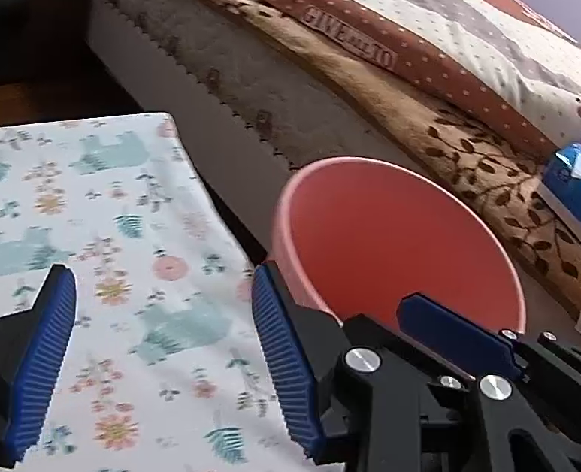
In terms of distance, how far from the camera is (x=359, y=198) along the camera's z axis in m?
0.423

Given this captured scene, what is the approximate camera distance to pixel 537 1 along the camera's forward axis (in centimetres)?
217.8

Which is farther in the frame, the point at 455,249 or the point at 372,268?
the point at 372,268

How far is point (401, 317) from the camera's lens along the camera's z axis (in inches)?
7.56

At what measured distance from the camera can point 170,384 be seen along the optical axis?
0.796 feet

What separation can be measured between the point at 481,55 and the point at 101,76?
43.62 inches

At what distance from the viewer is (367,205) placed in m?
0.430

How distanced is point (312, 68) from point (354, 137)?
0.123 metres

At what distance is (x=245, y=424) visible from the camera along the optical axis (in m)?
0.242

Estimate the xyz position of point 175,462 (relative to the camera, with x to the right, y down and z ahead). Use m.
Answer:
(-0.051, 0.118, 0.213)

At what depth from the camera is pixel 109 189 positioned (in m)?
0.324

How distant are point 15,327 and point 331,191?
0.334m

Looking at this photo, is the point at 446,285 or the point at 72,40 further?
the point at 72,40

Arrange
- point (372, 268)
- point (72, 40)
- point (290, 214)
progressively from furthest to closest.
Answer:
point (72, 40) → point (372, 268) → point (290, 214)

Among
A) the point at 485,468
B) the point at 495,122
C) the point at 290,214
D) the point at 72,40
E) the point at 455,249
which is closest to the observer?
the point at 485,468

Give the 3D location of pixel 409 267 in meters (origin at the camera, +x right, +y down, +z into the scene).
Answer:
(0.120, 0.033, 0.456)

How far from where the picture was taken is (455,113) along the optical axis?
63.5cm

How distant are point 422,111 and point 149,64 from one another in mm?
672

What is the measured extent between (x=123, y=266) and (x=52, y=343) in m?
0.201

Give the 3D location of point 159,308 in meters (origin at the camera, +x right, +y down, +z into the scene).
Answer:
(-0.078, 0.045, 0.273)

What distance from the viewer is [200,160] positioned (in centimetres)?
95.7

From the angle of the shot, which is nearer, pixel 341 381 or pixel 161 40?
pixel 341 381

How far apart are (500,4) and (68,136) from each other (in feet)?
5.039
